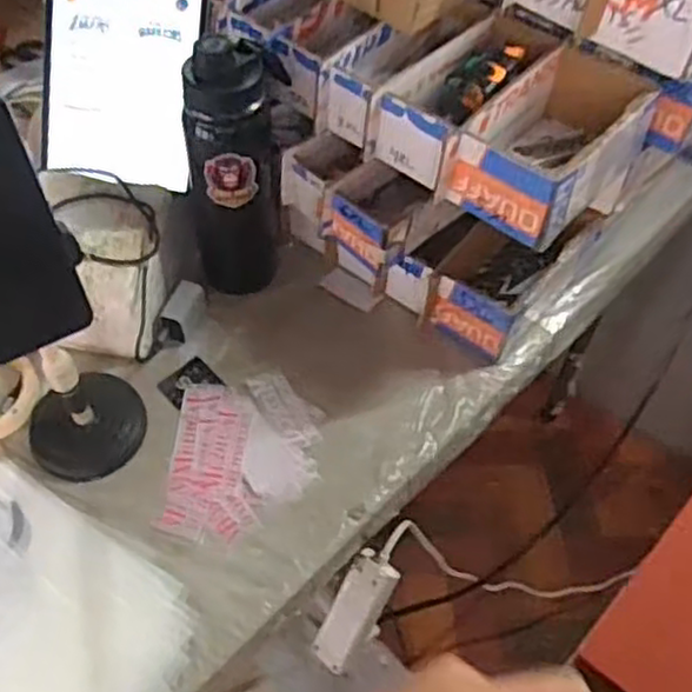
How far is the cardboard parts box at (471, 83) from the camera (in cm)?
70.8
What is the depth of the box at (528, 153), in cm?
67.6
